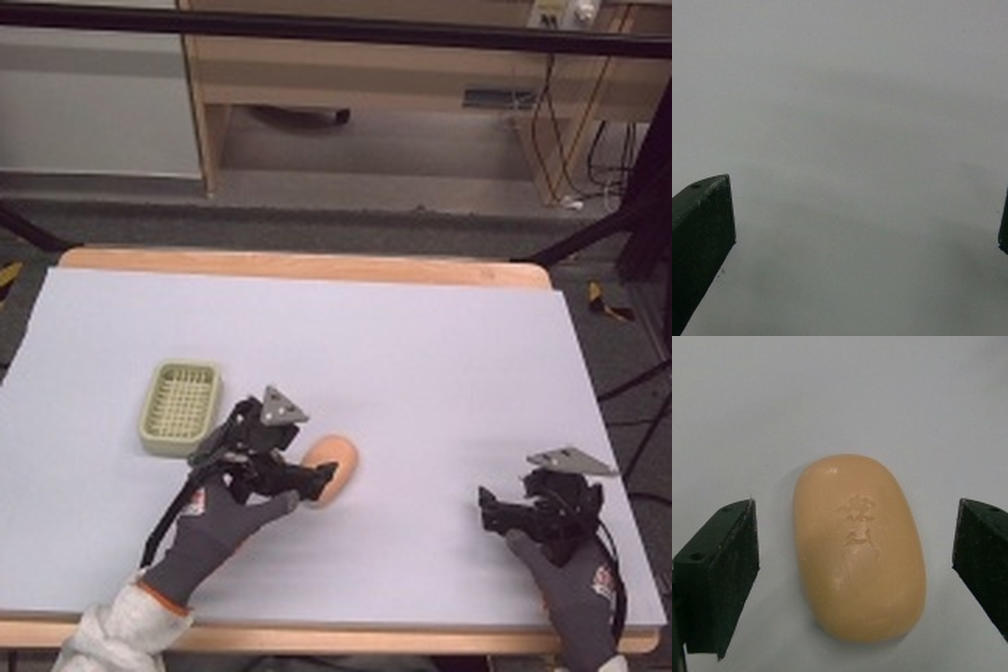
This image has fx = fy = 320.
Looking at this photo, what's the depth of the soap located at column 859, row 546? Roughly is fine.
140 mm

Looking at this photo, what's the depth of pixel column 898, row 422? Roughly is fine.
207 mm

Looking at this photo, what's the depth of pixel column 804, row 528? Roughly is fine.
147 mm

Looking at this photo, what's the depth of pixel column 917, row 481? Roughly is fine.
188 mm

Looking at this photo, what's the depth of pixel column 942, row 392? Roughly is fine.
224 mm

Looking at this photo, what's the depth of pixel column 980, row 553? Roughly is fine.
87 mm

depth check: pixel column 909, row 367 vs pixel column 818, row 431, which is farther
pixel column 909, row 367

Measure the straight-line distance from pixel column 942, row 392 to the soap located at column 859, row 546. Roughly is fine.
142 mm

